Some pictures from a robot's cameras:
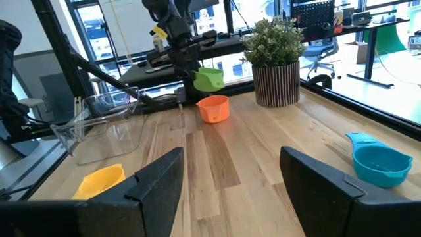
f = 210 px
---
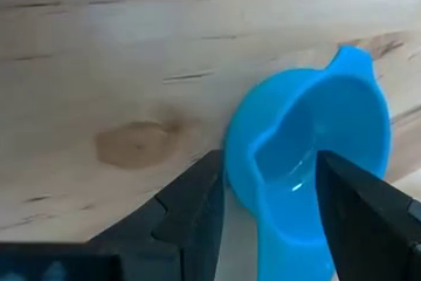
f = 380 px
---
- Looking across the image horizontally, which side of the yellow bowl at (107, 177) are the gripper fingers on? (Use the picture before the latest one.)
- right
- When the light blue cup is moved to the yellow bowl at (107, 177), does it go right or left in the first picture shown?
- left
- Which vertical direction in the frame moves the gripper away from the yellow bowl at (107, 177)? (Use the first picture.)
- up
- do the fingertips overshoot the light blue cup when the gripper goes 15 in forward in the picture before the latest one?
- yes
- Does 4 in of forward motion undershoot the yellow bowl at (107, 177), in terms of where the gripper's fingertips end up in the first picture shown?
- yes
